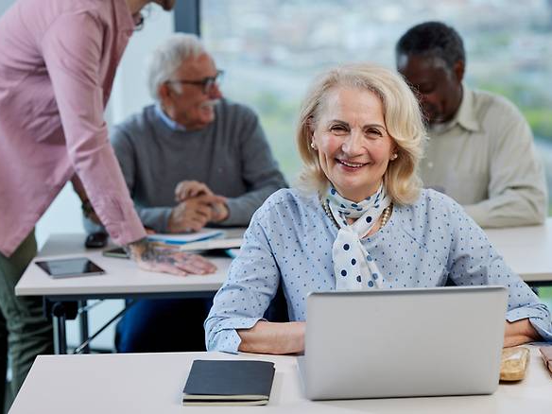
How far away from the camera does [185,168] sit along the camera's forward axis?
3576mm

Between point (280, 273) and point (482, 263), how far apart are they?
45 centimetres

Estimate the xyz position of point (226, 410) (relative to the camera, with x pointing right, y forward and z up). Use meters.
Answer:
(-0.09, 1.71, -0.35)

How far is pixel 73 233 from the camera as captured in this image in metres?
3.35

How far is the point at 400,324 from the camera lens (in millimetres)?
1642

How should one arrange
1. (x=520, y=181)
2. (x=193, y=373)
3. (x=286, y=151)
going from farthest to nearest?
(x=286, y=151) → (x=520, y=181) → (x=193, y=373)

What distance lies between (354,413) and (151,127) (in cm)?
207

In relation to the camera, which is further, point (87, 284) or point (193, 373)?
point (87, 284)

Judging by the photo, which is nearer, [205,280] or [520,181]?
[205,280]

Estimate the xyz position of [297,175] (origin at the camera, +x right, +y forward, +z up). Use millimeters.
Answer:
(49, 2291, 74)

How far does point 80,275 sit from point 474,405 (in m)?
1.36

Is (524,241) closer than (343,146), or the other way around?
(343,146)

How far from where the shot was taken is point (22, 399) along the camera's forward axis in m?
1.77

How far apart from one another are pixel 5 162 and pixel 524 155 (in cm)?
166

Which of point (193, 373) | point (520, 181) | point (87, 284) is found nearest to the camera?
point (193, 373)

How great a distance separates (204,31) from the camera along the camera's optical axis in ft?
14.2

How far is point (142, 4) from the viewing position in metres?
2.93

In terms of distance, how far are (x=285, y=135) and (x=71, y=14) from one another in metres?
1.83

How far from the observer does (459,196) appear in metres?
3.39

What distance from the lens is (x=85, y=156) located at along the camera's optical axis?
2.74 metres

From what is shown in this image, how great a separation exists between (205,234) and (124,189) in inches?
15.3

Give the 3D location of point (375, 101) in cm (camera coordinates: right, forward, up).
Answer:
(21, 212, 23)

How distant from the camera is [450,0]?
4223 mm
